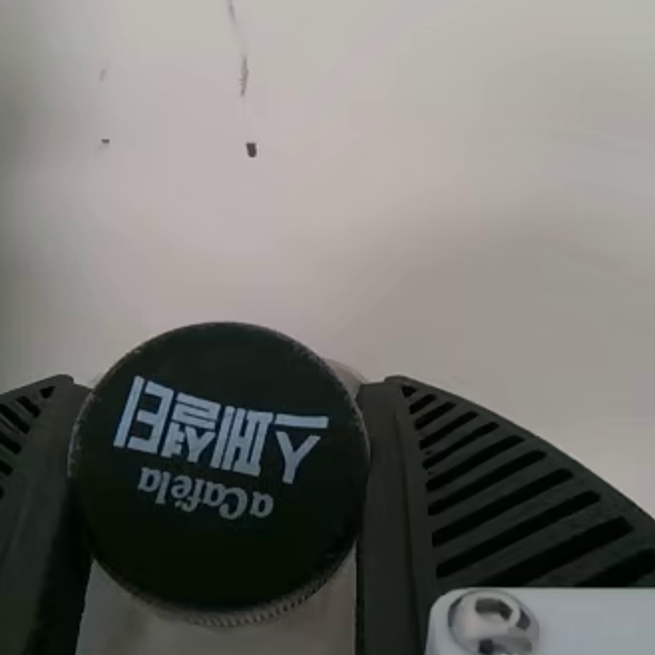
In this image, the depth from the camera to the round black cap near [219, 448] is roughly 10.1 cm.
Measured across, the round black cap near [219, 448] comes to 3.8 cm.
